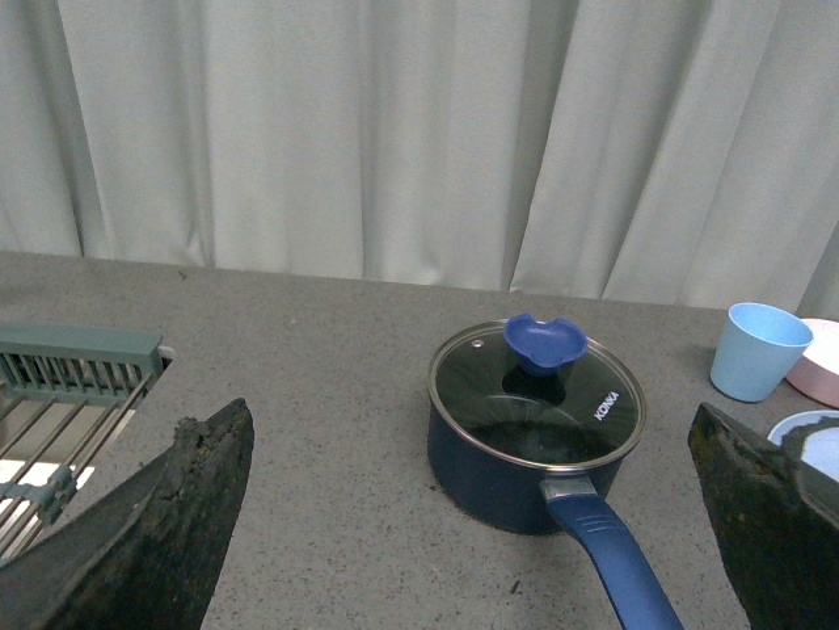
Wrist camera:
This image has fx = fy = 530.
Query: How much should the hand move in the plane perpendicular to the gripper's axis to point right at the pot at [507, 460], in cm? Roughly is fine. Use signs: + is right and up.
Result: [5, -19]
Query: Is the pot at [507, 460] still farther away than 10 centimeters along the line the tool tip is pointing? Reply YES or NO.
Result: YES
